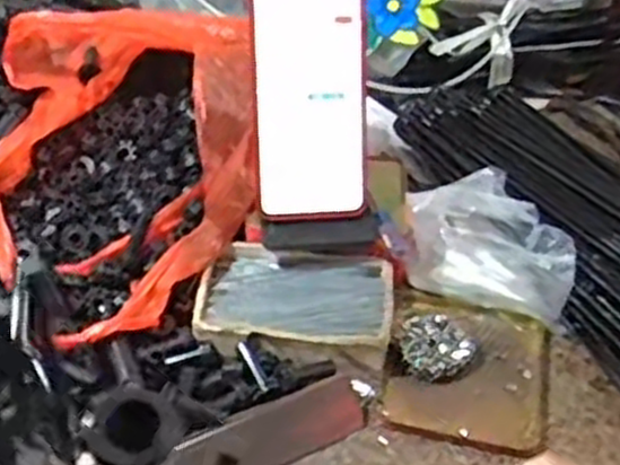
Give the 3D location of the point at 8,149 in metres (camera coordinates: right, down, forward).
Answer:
(-0.210, -0.058, 0.615)

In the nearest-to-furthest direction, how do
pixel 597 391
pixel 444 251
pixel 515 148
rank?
pixel 597 391, pixel 444 251, pixel 515 148

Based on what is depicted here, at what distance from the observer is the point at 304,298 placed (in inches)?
24.44

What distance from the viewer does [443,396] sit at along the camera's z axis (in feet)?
1.915

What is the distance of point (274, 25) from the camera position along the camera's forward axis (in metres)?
0.594

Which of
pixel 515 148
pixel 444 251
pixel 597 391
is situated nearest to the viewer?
pixel 597 391

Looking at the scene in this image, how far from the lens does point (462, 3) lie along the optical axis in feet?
2.926

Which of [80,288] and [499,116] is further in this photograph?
[499,116]

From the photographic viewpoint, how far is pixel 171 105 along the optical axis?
2.448ft

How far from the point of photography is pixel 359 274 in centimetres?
63.4

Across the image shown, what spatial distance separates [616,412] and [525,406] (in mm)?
57

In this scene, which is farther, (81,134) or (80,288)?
(81,134)

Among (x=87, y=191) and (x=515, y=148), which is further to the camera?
(x=515, y=148)

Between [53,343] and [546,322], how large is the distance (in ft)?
1.112

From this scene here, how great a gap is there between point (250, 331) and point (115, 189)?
16.1 cm

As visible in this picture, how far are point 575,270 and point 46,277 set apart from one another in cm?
36.4

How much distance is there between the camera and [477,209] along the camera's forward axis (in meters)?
0.659

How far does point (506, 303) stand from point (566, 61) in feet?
1.178

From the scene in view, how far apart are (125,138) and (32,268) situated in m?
0.153

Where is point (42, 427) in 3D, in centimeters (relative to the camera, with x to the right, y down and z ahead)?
(-15.9, 11.6, 52.7)

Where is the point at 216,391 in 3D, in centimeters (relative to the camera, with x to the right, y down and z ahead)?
(-5.9, 9.9, 55.8)

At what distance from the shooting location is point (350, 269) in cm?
63.5

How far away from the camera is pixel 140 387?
0.550 m
